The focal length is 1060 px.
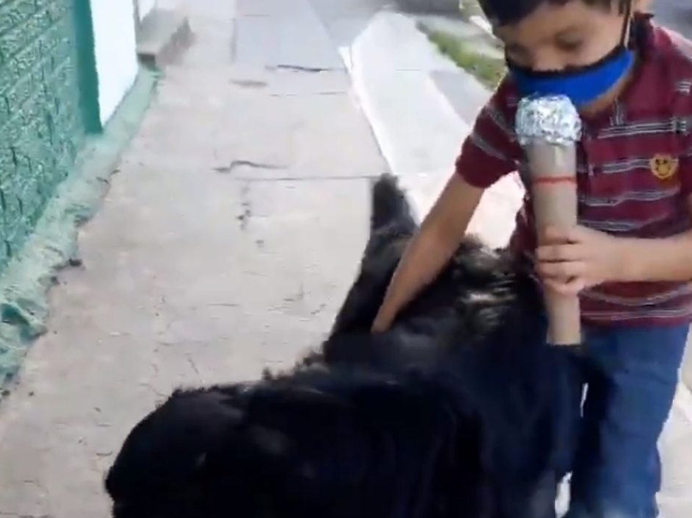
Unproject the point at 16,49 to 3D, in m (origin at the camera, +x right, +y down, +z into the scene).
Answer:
(-1.17, -0.75, 3.81)

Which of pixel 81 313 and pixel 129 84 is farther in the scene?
pixel 129 84

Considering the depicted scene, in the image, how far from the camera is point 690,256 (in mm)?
1612

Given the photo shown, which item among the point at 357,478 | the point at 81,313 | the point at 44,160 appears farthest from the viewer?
the point at 44,160

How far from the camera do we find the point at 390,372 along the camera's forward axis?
1607 millimetres

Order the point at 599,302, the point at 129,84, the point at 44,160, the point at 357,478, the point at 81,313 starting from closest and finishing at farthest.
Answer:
the point at 357,478 < the point at 599,302 < the point at 81,313 < the point at 44,160 < the point at 129,84

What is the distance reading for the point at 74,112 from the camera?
479 cm

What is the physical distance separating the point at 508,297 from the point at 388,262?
1.08 feet

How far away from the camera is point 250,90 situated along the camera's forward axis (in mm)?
6585

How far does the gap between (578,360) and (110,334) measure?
6.27ft

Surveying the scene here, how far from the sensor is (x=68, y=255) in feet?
12.7

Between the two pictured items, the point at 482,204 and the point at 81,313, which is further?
the point at 482,204

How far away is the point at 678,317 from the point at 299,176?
330 centimetres

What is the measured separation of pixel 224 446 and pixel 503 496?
470 mm

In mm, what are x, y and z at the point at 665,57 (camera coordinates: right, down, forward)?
(490, -309, 1617)

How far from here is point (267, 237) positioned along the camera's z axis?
4.19 meters

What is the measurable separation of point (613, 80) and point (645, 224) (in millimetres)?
269

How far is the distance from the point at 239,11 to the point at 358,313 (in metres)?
7.93

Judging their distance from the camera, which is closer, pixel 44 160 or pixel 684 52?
pixel 684 52

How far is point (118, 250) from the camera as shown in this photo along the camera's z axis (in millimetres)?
4014

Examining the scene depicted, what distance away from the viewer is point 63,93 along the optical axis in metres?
4.57

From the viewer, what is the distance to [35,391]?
9.93 ft

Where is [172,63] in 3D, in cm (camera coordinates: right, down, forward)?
(-116, -131, 716)
